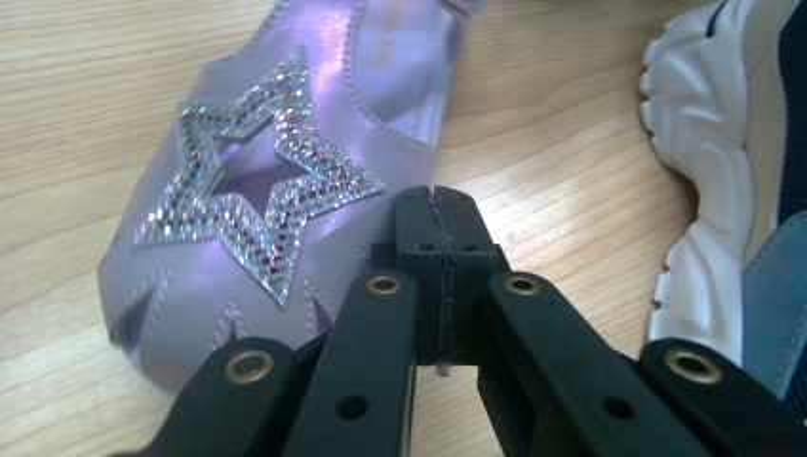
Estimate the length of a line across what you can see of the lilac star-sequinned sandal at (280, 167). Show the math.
True size ≈ 5.7 cm
Opposite edges: (186, 103), (387, 241)
Apparent size = √((387 − 186)² + (241 − 103)²) = 244 px
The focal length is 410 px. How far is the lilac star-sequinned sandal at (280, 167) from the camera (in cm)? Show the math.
Depth = focal length × true size ÷ apparent size = 410 × 5.7 ÷ 244 = 9.6 cm
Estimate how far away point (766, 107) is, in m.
0.129
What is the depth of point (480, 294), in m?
0.083
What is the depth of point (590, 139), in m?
0.167
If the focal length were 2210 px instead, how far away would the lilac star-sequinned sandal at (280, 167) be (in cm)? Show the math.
Depth = focal length × true size ÷ apparent size = 2210 × 5.7 ÷ 244 = 51.6 cm
